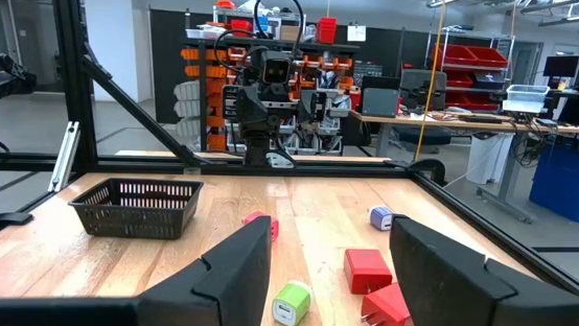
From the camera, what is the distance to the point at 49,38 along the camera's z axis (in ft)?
15.44

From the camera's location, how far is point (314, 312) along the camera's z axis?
1.137 ft

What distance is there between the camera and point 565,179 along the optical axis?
2.64 m

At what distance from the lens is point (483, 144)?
3259mm

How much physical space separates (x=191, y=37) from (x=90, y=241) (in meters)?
2.43

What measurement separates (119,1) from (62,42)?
16.367ft

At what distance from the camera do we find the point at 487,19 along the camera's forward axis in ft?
15.31

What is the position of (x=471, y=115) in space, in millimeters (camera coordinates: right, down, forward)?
(1423, -370, 2592)

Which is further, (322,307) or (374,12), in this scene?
(374,12)

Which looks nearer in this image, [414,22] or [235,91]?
[235,91]

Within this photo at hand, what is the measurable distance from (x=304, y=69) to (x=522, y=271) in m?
2.02

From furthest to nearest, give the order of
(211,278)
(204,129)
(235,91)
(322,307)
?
(204,129)
(235,91)
(322,307)
(211,278)

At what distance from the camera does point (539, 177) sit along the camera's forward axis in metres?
2.88

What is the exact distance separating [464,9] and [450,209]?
5.07 metres

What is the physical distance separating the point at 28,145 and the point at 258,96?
10.895 feet

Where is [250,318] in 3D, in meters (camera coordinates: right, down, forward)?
(-0.009, 0.036, 0.078)

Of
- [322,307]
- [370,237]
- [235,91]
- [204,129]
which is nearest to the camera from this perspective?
[322,307]

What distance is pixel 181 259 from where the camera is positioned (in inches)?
16.80

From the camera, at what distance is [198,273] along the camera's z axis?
6.6 cm

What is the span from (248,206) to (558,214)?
3.14m

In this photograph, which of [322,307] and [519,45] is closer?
[322,307]

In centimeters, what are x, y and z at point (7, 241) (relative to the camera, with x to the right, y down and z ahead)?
(-36.9, 10.3, 44.4)

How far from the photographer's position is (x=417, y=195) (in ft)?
2.26
